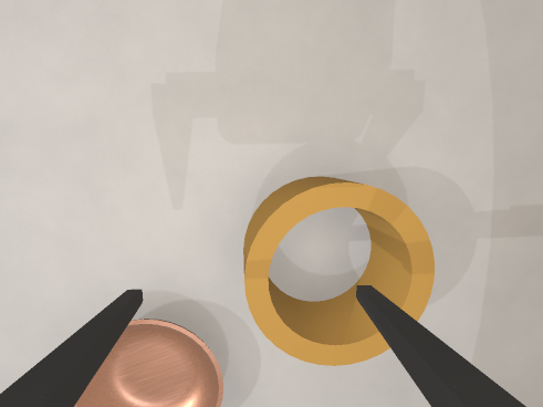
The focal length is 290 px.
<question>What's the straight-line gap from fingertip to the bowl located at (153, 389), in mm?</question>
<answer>137mm</answer>
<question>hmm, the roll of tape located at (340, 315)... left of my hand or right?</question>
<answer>right</answer>
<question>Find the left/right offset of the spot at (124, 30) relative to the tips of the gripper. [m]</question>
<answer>left 0.074m</answer>
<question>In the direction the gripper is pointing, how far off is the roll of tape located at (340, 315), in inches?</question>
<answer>1.8in</answer>
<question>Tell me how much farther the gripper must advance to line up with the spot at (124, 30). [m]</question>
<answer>0.067m</answer>
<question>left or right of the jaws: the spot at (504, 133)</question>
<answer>right</answer>
